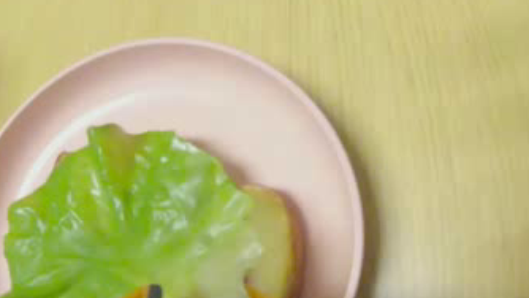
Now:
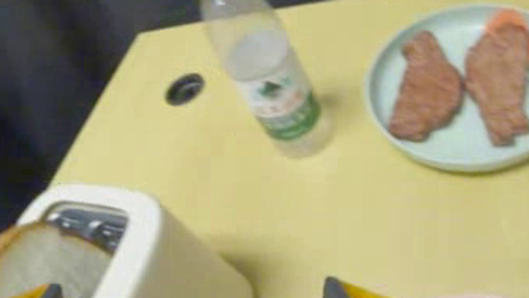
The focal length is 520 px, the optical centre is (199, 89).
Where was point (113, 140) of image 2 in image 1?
out of view
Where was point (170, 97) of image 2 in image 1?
out of view
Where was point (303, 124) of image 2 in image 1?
out of view
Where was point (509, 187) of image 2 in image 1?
out of view
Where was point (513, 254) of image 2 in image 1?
out of view
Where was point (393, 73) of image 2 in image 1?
out of view
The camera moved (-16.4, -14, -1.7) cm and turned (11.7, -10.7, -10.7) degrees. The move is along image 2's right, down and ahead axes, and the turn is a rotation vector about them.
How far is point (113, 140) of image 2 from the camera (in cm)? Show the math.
Same point in image 1: out of view, so can't triangulate
Depth by eye ≈ 68.6 cm
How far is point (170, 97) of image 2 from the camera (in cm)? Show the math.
Same point in image 1: out of view, so can't triangulate
Depth by eye ≈ 70.4 cm
